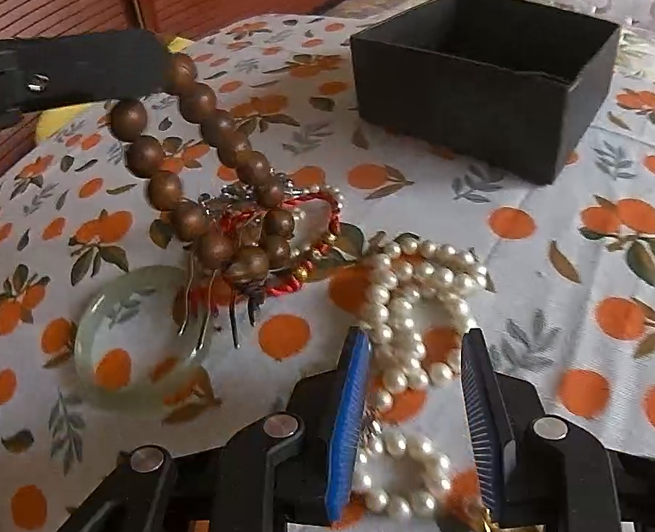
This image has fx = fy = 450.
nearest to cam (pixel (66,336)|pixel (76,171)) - pixel (66,336)
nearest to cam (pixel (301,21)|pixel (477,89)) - pixel (477,89)
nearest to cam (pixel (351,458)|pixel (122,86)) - pixel (351,458)
